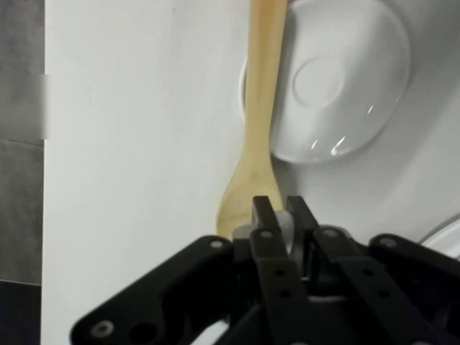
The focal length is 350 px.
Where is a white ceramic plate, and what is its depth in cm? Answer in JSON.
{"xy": [363, 90], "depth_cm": 26.3}
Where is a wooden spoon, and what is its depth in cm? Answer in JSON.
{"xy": [254, 166], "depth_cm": 27.6}
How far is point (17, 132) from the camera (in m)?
1.25
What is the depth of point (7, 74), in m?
1.14
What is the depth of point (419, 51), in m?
0.26
